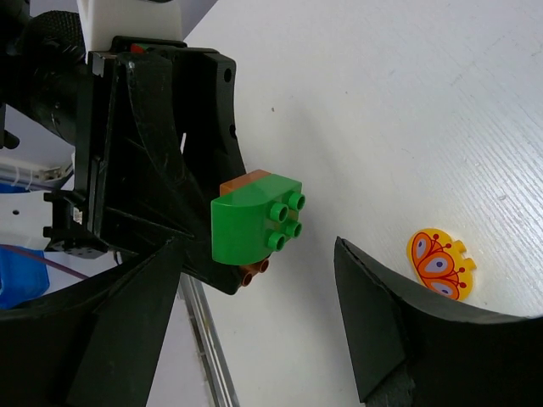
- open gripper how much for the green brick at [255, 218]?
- 3.4 cm
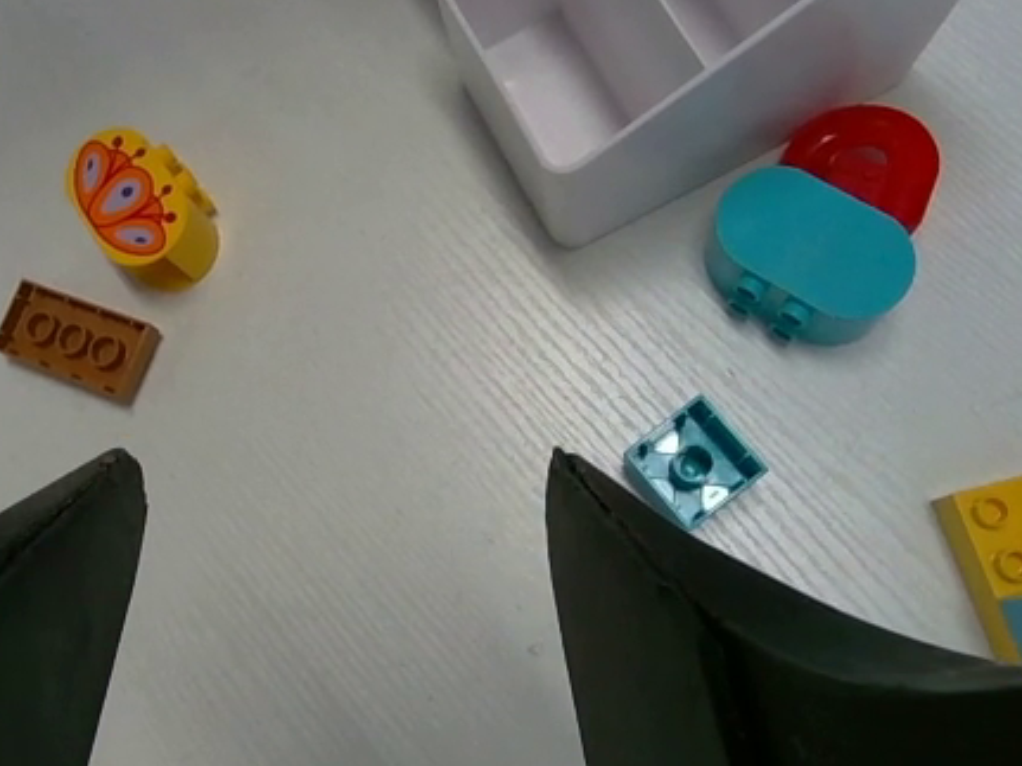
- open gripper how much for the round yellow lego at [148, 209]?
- 4.4 cm
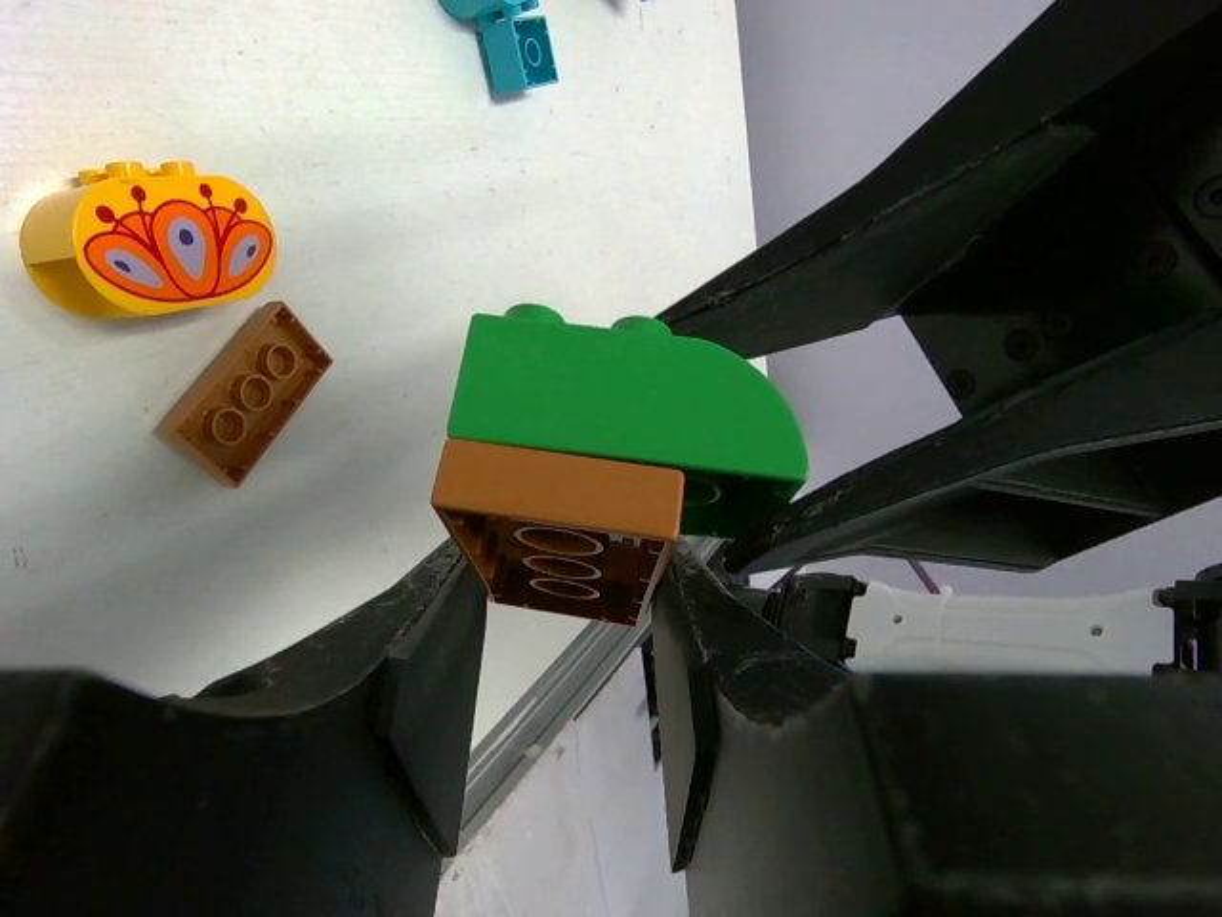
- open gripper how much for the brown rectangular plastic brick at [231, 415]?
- 3.4 cm
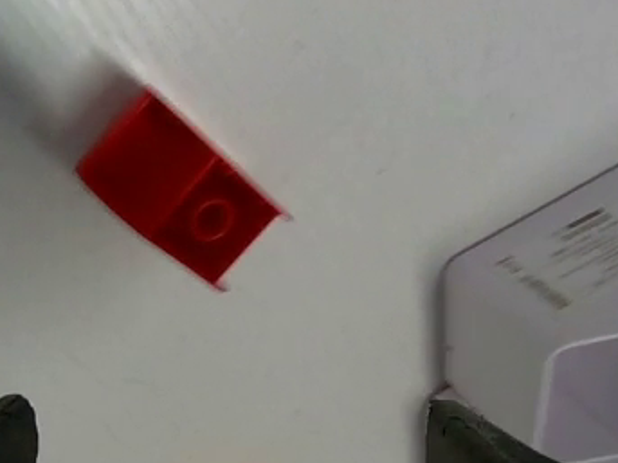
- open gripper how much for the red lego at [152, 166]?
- 3.0 cm
